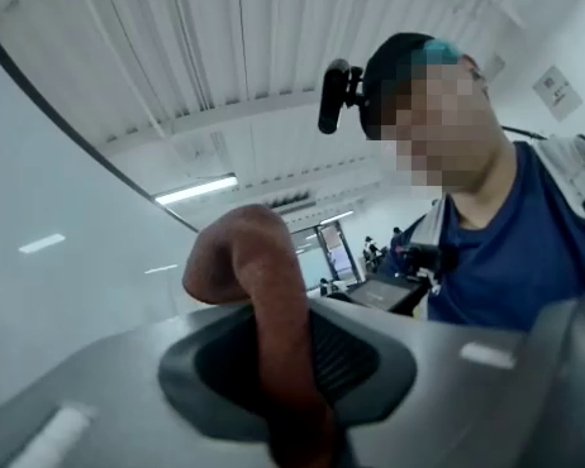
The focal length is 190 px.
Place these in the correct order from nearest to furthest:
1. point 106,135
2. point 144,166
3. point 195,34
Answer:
point 195,34 < point 106,135 < point 144,166

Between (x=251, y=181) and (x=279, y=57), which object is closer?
(x=279, y=57)

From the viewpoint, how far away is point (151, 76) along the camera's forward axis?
0.923 m

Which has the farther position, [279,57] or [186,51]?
[279,57]

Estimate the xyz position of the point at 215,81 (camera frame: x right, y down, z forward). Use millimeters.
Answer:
(-621, -1254, 1212)

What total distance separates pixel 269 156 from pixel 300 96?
0.904 meters

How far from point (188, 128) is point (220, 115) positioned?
0.337 meters

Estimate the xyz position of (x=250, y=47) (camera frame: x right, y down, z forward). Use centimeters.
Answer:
(-29.6, -140.5, 102.8)

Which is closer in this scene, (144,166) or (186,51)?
(186,51)

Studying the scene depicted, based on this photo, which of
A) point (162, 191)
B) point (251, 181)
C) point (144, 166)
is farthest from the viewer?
point (251, 181)

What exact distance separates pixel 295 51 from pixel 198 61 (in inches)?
31.51

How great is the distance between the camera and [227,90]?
1.331 meters

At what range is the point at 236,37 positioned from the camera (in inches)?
36.24

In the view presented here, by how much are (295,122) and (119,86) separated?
5.701 feet

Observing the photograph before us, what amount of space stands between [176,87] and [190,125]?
1.275ft

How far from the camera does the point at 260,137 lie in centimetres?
196.7

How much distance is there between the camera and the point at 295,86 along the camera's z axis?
1524 mm

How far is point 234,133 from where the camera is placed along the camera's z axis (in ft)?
5.823

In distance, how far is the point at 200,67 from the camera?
1.045m

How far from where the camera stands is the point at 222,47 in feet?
3.137

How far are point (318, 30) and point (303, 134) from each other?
1199 millimetres

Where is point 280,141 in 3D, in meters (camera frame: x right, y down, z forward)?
(-0.133, -1.122, 2.143)

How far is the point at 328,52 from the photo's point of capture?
4.081 feet
